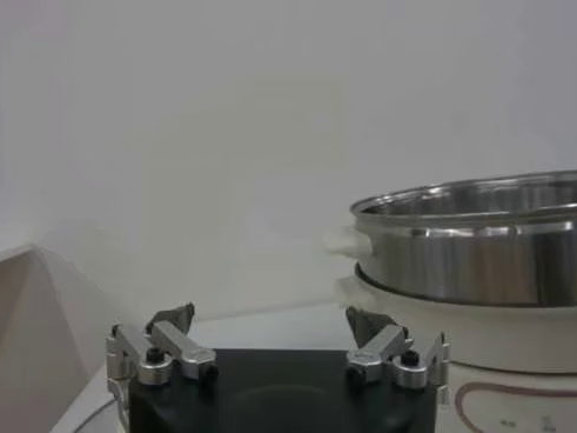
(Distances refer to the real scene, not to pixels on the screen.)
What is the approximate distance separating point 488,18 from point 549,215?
605mm

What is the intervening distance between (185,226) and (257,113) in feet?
0.835

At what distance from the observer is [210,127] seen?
0.725m

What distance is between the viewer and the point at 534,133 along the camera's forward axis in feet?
2.515

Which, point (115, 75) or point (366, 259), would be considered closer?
point (366, 259)

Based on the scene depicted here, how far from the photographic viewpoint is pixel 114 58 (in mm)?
704

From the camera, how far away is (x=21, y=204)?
70.8 cm

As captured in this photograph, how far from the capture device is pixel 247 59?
2.357 ft

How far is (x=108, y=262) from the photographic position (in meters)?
0.726

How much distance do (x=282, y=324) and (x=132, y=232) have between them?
1.098 feet

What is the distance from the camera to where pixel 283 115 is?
28.89 inches

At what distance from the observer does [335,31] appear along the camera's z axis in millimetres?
722

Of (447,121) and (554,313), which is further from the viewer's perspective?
(447,121)

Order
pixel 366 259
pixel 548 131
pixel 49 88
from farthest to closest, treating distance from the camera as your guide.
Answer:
pixel 548 131 > pixel 49 88 > pixel 366 259

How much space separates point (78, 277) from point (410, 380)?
0.738 m

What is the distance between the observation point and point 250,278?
0.748 m

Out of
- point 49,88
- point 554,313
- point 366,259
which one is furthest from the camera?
point 49,88

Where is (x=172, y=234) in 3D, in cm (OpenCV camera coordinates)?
(-22.5, 3.5, 73.2)

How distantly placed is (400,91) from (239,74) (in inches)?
11.87

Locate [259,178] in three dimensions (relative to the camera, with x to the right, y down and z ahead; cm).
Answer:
(-5.8, -7.2, 73.9)

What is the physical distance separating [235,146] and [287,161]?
0.102m

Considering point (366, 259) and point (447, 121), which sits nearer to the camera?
point (366, 259)

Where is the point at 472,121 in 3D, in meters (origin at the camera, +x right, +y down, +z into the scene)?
(0.343, -0.177, 0.758)
